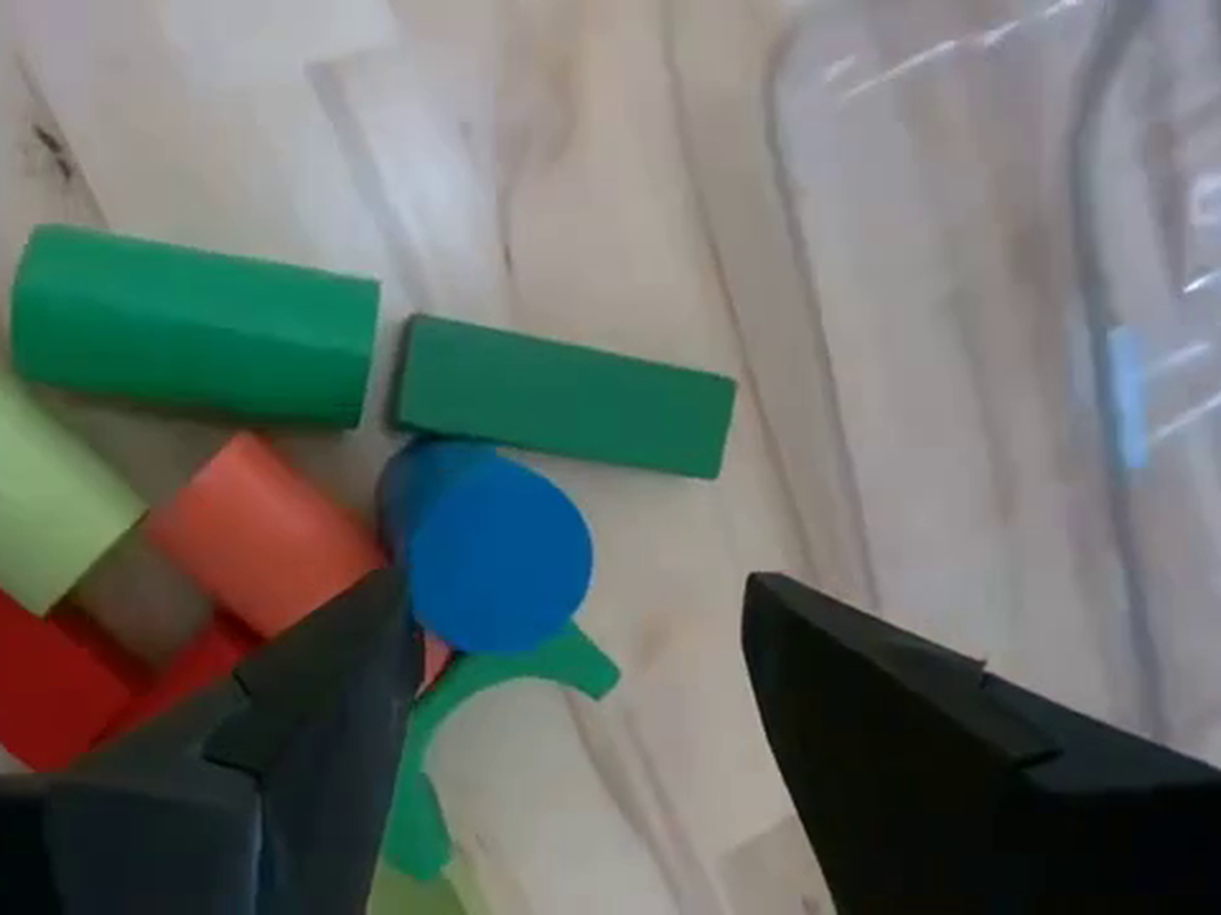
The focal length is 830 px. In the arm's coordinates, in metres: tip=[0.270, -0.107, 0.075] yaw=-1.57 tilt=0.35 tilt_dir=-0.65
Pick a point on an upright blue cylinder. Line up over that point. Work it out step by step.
Upright blue cylinder: pixel (489, 545)
Going straight down, the gripper lands at: (546, 568)
Offset right in the image ≈ -0.009 m
Offset up in the image ≈ 0.004 m
Image right, in the arm's axes = (cos(yaw), sin(yaw)) = (cos(-1.57), sin(-1.57)) = (0.001, -1.000)
Image up, in the arm's axes = (-sin(yaw), cos(yaw)) = (1.000, 0.001)
Move = offset right · image right + offset up · image up = -0.009 · (0.001, -1.000) + 0.004 · (1.000, 0.001) = (0.004, 0.009) m
New position = tip + move = (0.270, -0.107) + (0.004, 0.009) = (0.274, -0.098) m
Length of the move = √(0.004² + 0.009²) = 0.010 m
Lined up to begin with (within 0.02 m)? 0.010 < 0.02, so yes
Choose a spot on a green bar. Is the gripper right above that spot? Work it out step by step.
Green bar: pixel (563, 395)
Going straight down, the gripper lands at: (546, 568)
Offset right in the image ≈ 0.016 m
Offset up in the image ≈ 0.027 m
Image right, in the arm's axes = (cos(yaw), sin(yaw)) = (cos(-1.57), sin(-1.57)) = (0.001, -1.000)
Image up, in the arm's axes = (-sin(yaw), cos(yaw)) = (1.000, 0.001)
Move = offset right · image right + offset up · image up = 0.016 · (0.001, -1.000) + 0.027 · (1.000, 0.001) = (0.027, -0.016) m
New position = tip + move = (0.270, -0.107) + (0.027, -0.016) = (0.297, -0.123) m
Length of the move = √(0.027² + (-0.016)²) = 0.031 m
Lined up (within 0.02 m)? 0.031 ≥ 0.02, so no
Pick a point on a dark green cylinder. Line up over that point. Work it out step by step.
Dark green cylinder: pixel (194, 324)
Going straight down, the gripper lands at: (546, 568)
Offset right in the image ≈ -0.056 m
Offset up in the image ≈ 0.039 m
Image right, in the arm's axes = (cos(yaw), sin(yaw)) = (cos(-1.57), sin(-1.57)) = (0.001, -1.000)
Image up, in the arm's axes = (-sin(yaw), cos(yaw)) = (1.000, 0.001)
Move = offset right · image right + offset up · image up = -0.056 · (0.001, -1.000) + 0.039 · (1.000, 0.001) = (0.039, 0.056) m
New position = tip + move = (0.270, -0.107) + (0.039, 0.056) = (0.309, -0.051) m
Length of the move = √(0.039² + 0.056²) = 0.068 m
Lined up to begin with (within 0.02 m)? 0.068 ≥ 0.02, so no
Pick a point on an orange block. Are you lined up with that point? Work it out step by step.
Orange block: pixel (265, 529)
Going straight down, the gripper lands at: (546, 568)
Offset right in the image ≈ -0.045 m
Offset up in the image ≈ 0.002 m
Image right, in the arm's axes = (cos(yaw), sin(yaw)) = (cos(-1.57), sin(-1.57)) = (0.001, -1.000)
Image up, in the arm's axes = (-sin(yaw), cos(yaw)) = (1.000, 0.001)
Move = offset right · image right + offset up · image up = -0.045 · (0.001, -1.000) + 0.002 · (1.000, 0.001) = (0.002, 0.045) m
New position = tip + move = (0.270, -0.107) + (0.002, 0.045) = (0.272, -0.062) m
Length of the move = √(0.002² + 0.045²) = 0.045 m
Lined up (within 0.02 m)? 0.045 ≥ 0.02, so no
